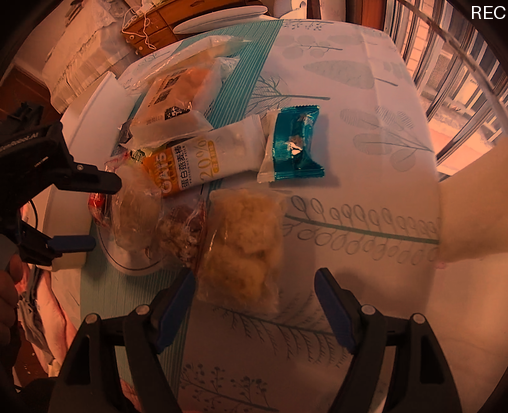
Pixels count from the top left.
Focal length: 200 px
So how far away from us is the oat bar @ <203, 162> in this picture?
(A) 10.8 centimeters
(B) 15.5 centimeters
(B) 15.5 centimeters
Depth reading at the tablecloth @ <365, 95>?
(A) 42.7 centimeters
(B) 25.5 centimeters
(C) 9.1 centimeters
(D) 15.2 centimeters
(D) 15.2 centimeters
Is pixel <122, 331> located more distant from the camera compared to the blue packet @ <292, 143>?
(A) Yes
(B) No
(B) No
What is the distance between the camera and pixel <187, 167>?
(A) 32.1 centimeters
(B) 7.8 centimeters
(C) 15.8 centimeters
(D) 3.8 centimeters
(C) 15.8 centimeters
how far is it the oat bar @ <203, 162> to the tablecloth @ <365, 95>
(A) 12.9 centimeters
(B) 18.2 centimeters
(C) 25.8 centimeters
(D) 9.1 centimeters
(B) 18.2 centimeters
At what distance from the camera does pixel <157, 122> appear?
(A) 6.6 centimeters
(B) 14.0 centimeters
(B) 14.0 centimeters
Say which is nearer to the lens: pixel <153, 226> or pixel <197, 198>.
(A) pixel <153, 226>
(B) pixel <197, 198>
(A) pixel <153, 226>
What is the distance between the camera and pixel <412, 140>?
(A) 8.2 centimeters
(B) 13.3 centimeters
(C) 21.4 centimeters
(B) 13.3 centimeters
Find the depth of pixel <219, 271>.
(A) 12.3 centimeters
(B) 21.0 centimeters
(A) 12.3 centimeters
